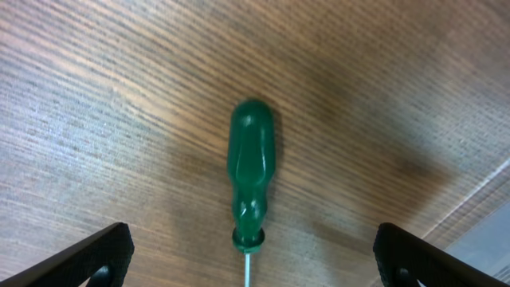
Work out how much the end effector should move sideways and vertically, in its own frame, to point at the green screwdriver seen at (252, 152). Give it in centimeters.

left: 0.1 cm / up: 2.7 cm

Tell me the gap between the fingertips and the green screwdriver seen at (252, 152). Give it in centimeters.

approx. 3.1 cm

